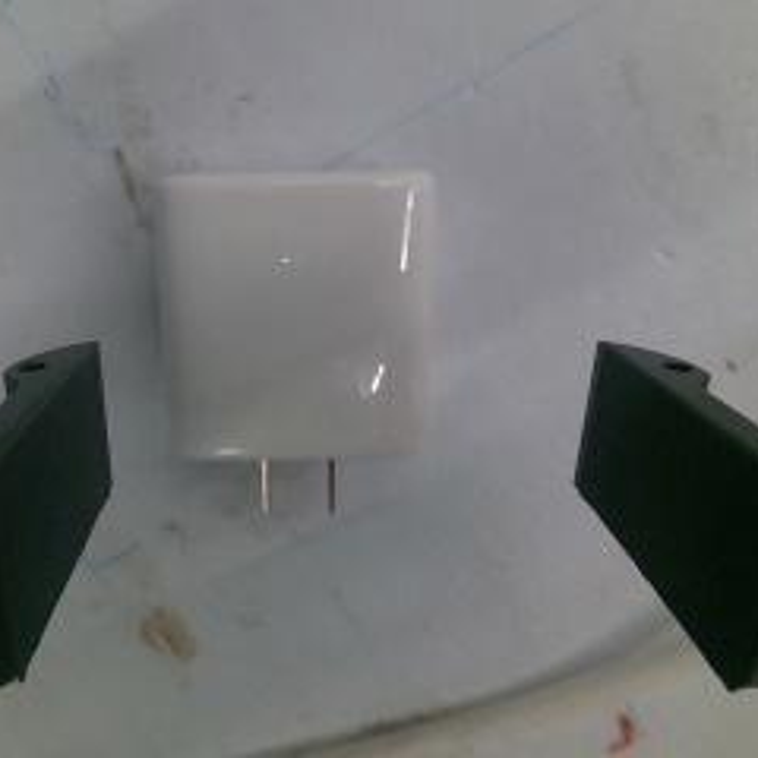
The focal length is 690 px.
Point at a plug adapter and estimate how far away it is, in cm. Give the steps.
Pixel: (295, 251)
Edges: (293, 175), (293, 459)
Size in pixels = 459 − 175 = 284 px
Real size ≈ 4.7 cm
Distance = focal length × real size ÷ size in pixels = 690 × 4.7 ÷ 284 = 11.4 cm
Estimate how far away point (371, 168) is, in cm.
13.1
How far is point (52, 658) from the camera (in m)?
0.163
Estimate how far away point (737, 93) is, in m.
0.127
